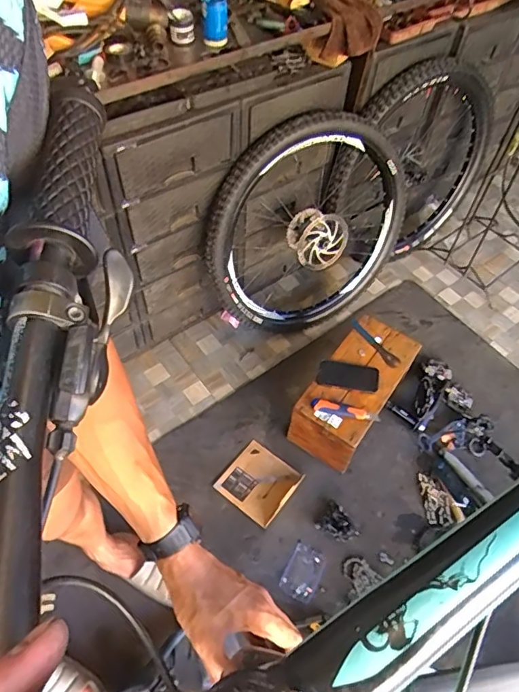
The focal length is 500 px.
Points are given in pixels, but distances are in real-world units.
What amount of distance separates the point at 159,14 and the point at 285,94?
34.2cm

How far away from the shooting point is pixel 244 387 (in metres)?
1.70

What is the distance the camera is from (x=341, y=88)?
1355 millimetres

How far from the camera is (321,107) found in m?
1.31

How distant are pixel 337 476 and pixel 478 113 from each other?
1298mm

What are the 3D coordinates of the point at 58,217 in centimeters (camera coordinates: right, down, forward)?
(-11.0, -7.0, 27.7)

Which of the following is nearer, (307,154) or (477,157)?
(307,154)

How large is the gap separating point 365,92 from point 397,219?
0.43 m

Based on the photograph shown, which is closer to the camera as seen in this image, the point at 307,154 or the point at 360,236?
the point at 307,154

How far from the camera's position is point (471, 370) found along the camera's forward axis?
1.74 metres

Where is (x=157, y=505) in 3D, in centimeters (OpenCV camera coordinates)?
(-9.9, 15.5, 49.0)

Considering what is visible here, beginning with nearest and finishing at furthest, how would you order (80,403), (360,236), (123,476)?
(80,403)
(123,476)
(360,236)

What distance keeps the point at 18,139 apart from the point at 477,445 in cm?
160.3

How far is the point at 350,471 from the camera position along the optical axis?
5.066ft

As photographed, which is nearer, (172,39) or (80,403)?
(80,403)

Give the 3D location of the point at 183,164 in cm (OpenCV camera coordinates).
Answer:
(-18.6, -44.3, 123.1)

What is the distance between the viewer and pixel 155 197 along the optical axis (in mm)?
1282

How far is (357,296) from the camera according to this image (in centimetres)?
186.9

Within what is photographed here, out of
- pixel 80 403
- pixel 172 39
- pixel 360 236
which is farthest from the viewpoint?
pixel 360 236

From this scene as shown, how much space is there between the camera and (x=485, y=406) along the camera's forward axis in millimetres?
1636

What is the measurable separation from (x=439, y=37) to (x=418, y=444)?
1.21 m

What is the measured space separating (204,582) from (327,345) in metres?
1.31

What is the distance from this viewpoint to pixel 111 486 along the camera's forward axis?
47.8 centimetres
